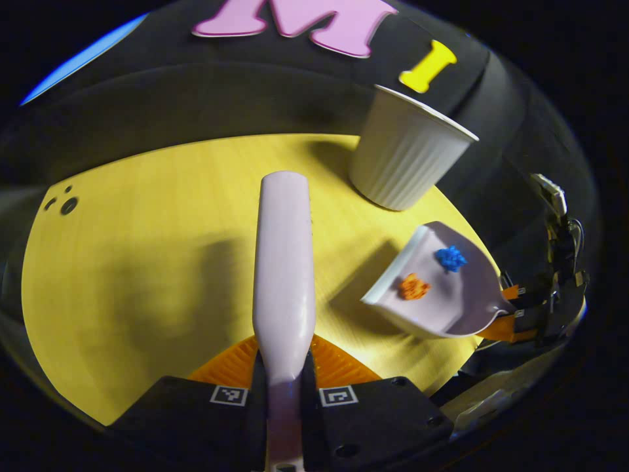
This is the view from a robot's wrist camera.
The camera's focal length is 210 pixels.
Give me the depth of the surface at (259, 299). In cm, please.
I'd estimate 10.3 centimeters.

Give me the depth of the surface at (137, 289). In cm, please.
I'd estimate 17.7 centimeters.

Give me the depth of the surface at (348, 183). In cm, please.
I'd estimate 38.4 centimeters.

Give me the depth of the surface at (198, 166). In cm, please.
I'd estimate 31.6 centimeters.

Give me the depth of the surface at (252, 119). In cm, please.
I'd estimate 36.2 centimeters.

Give me the depth of the surface at (247, 259). In cm, please.
I'd estimate 24.5 centimeters.

Say how far the surface at (259, 299) is from the surface at (198, 166). In cm, please.
My estimate is 33.0 centimeters.

